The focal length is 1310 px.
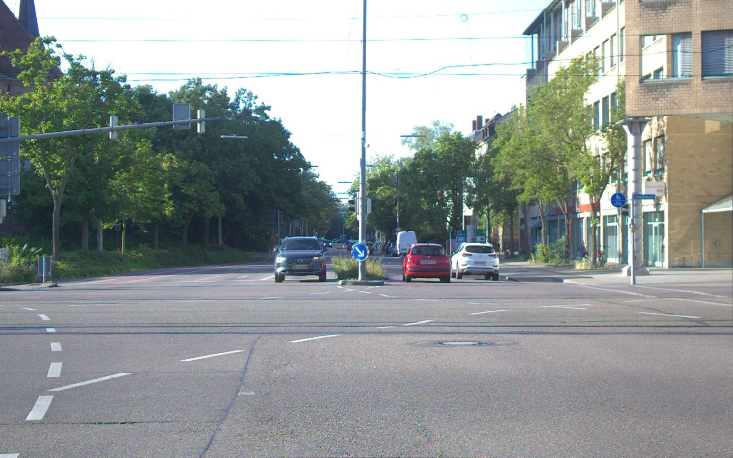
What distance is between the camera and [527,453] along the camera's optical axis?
8.57m

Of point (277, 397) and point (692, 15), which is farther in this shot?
point (692, 15)

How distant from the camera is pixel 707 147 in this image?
6620cm

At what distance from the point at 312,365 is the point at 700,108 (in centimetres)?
4465

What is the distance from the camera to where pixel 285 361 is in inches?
578

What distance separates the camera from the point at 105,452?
8.74 m

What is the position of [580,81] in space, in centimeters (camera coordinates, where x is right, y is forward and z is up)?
(1131, 6823, 740)

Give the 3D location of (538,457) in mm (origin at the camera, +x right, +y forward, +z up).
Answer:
(1115, 8350, -1480)

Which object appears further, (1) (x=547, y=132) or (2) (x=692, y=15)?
(1) (x=547, y=132)

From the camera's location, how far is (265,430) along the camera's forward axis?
965cm

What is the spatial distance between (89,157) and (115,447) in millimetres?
71272

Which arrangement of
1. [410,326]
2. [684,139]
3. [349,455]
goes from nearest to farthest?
1. [349,455]
2. [410,326]
3. [684,139]

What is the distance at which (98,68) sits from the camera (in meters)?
68.1

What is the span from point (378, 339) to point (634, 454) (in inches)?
376

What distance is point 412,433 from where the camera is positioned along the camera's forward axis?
9.41 meters

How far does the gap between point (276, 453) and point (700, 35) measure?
166 ft

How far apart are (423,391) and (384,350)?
4.31 metres

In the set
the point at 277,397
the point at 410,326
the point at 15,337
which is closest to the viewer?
the point at 277,397

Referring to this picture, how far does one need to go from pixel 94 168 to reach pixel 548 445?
70.1 m

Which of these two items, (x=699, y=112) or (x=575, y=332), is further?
(x=699, y=112)

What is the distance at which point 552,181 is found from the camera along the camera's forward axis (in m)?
76.7

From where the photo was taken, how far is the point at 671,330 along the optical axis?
771 inches

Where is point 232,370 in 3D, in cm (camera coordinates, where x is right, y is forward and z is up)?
(-138, 1367, -152)
